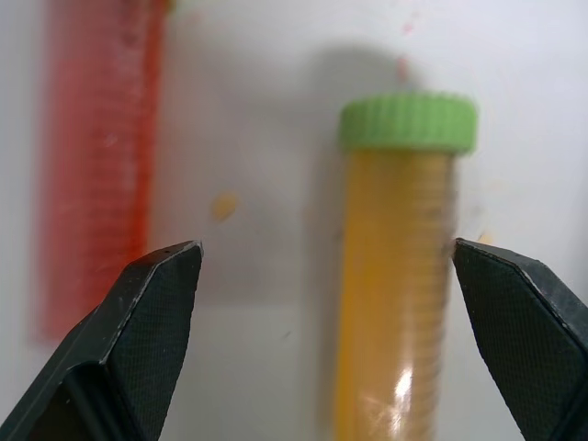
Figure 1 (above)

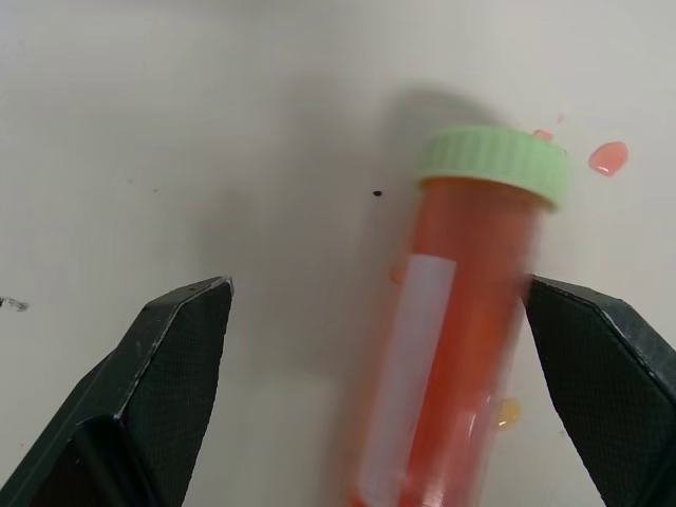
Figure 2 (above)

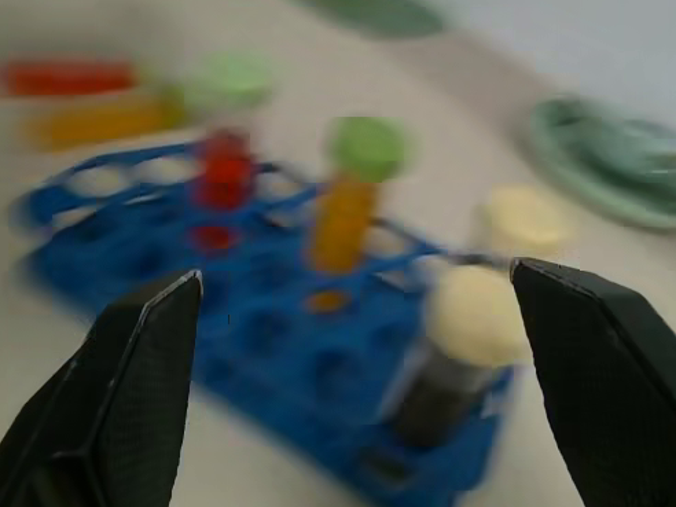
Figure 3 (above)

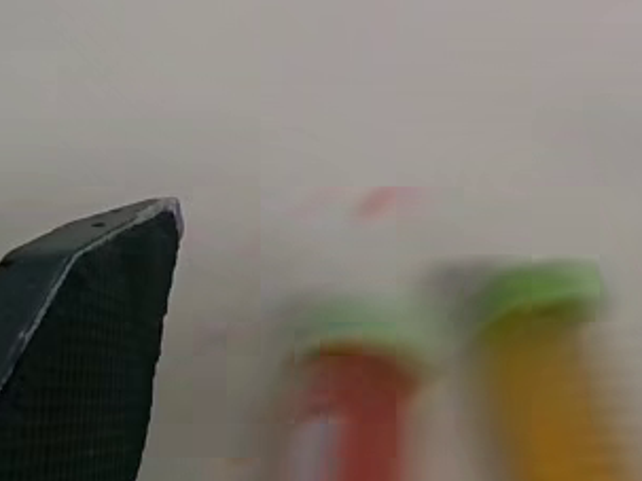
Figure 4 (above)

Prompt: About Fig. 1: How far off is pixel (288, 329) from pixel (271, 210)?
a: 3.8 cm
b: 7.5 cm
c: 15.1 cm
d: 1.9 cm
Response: a

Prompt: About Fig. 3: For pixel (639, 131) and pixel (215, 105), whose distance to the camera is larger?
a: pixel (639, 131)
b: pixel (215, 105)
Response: a

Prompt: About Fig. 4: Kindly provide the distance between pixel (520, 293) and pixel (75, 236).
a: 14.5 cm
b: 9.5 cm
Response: a

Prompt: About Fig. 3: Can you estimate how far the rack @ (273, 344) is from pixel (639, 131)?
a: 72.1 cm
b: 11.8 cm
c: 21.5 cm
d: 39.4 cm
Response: d

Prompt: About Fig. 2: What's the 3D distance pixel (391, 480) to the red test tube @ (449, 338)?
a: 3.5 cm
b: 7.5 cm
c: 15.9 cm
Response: a

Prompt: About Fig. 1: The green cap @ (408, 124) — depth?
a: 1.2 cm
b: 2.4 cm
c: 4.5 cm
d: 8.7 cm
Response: d

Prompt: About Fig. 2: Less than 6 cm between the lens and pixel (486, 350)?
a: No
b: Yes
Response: a

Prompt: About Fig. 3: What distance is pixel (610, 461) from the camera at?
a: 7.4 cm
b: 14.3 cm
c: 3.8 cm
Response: a

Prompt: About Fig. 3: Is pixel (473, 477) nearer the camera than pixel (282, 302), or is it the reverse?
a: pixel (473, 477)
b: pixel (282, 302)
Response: a

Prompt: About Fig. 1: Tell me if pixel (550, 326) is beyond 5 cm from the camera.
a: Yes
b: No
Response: a

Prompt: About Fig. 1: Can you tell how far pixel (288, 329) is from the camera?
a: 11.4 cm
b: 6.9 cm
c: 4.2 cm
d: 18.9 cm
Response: a

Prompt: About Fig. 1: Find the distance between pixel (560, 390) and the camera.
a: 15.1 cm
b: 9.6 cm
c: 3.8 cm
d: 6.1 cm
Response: d

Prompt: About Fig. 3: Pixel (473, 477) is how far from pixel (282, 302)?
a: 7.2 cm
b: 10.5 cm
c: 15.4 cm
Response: b

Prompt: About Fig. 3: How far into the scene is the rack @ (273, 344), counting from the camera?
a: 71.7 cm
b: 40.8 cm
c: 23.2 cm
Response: c

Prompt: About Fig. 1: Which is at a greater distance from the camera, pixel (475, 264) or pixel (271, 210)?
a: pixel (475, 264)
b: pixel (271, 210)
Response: b

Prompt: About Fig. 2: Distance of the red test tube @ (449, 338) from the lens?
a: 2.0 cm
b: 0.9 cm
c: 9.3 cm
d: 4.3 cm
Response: c

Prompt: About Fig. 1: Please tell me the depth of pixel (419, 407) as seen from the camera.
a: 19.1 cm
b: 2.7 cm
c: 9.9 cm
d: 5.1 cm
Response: c

